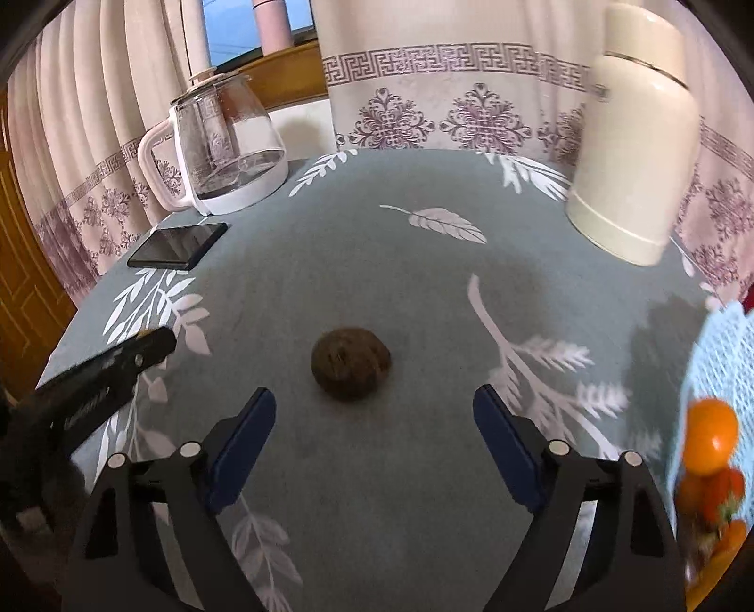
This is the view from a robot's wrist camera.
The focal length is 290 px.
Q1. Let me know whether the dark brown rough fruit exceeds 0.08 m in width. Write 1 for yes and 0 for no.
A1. 0

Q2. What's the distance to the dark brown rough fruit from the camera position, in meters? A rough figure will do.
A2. 0.14 m

